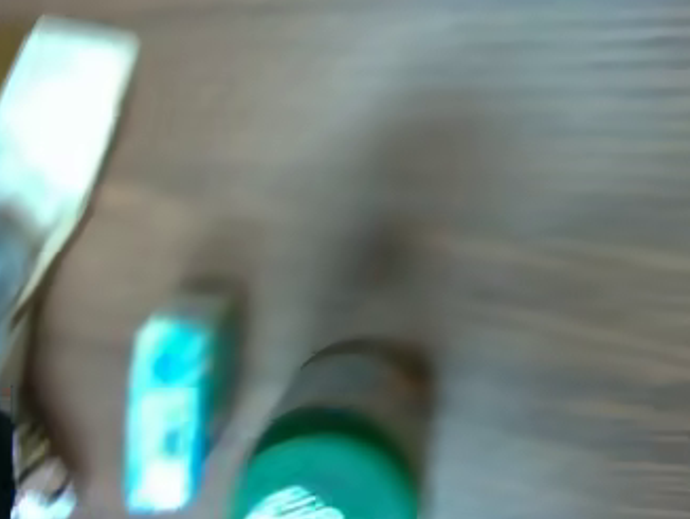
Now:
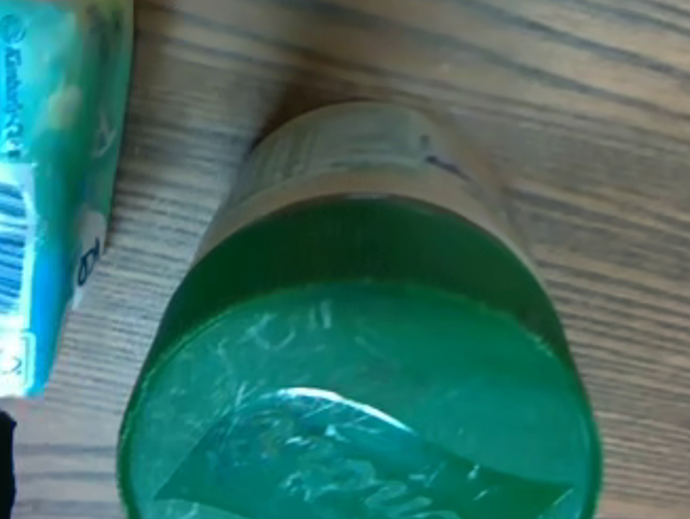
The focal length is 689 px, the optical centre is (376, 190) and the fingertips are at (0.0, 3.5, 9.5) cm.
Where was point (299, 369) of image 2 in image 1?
[296, 477]
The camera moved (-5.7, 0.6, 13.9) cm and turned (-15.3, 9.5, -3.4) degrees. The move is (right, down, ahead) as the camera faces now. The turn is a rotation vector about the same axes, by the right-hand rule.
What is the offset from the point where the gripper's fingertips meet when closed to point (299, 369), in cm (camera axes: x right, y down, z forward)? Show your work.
Same point in image 1: (296, 477)
Lens distortion: small
Corrected for the turn = (296, 477) rotated by (15.3, -9.5, 3.4) degrees = (175, 276)
Shift in x = 175 - 299 = -124 px
Pixels from centre = 175 - 376 = -201 px
Depth = (focal length × move right - pixels from centre × move ahead) / shift = (689 × (-5.7) - (-201) × 13.9) / (-124) = (-3927.3 - (-2793.9)) / (-124) = -1133.4 / (-124) = 9.1 cm
Right of the camera = (x - centre x) × depth / focal length = (299 - 376) × 9.1 / 689 = -1.0 cm
Down from the camera = (y - centre y) × depth / focal length = (369 - 190) × 9.1 / 689 = 2.4 cm
From the fingertips = (right, down, depth) - fingertips = (-1.0, 2.4, 9.1) - (0.0, 3.5, 9.5) = (-1.0, -1.1, -0.4) cm
Between the fingers? maybe
